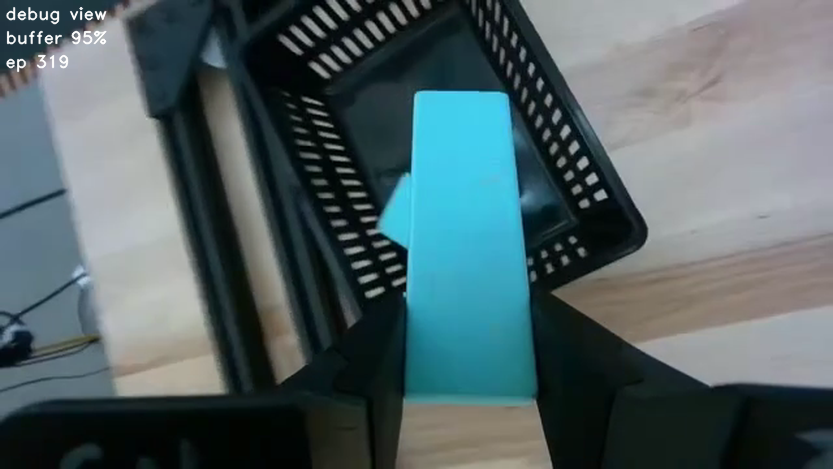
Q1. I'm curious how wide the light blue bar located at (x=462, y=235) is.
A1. 0.028 meters

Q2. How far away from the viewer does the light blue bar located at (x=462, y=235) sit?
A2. 0.105 meters

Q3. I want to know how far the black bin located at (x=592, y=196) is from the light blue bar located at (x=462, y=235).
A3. 0.090 meters

